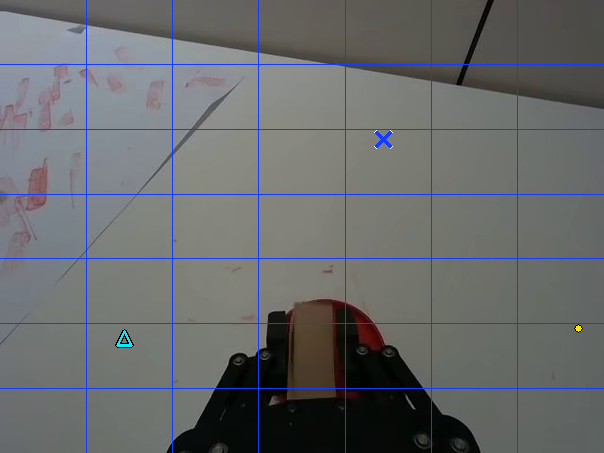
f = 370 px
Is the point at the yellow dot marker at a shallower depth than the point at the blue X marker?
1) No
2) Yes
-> 2)
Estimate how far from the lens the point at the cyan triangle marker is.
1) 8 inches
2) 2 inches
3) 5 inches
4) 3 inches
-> 1)
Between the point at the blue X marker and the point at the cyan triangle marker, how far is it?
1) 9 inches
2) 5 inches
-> 1)
